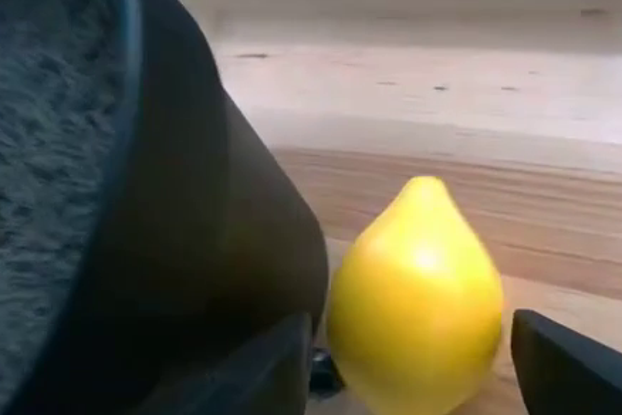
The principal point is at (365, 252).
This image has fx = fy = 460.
**camera frame is x right, y down, z forward. where is the lemon, in metres?**
(0.009, 0.012, 0.097)

